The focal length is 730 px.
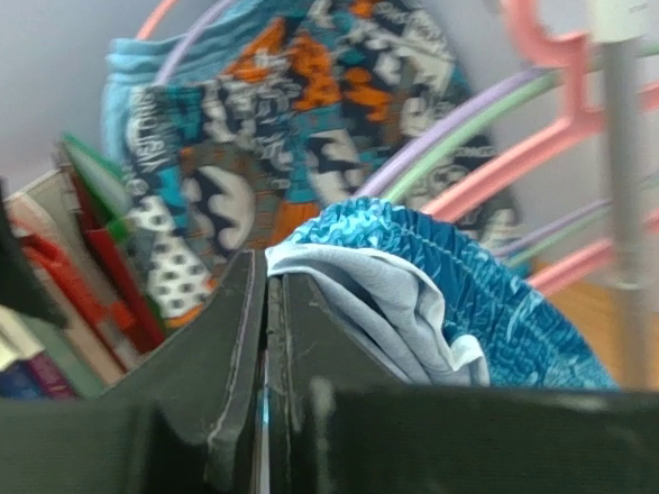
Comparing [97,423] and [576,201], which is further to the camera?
[576,201]

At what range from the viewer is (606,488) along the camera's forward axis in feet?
0.110

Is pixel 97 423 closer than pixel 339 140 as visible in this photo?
Yes

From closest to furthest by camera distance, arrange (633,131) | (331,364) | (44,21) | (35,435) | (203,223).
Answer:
(35,435)
(331,364)
(633,131)
(203,223)
(44,21)

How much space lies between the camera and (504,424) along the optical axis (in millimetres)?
35

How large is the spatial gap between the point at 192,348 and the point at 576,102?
14.66 inches

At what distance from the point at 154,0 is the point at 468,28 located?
38.6 centimetres

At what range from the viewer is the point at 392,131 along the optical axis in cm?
86.5

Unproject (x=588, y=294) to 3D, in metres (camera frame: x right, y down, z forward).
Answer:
(0.314, 0.056, 0.922)

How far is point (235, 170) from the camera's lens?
71.7 centimetres

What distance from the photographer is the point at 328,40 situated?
2.520ft

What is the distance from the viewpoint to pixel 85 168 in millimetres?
786

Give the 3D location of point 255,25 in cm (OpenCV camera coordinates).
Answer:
(-7.6, -22.5, 71.5)

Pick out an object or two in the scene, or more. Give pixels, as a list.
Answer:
- shorts (467, 291)

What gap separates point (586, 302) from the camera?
0.914 metres

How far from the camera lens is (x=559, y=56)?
39.4 centimetres

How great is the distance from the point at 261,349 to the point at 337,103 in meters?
0.720

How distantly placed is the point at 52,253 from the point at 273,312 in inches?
24.54
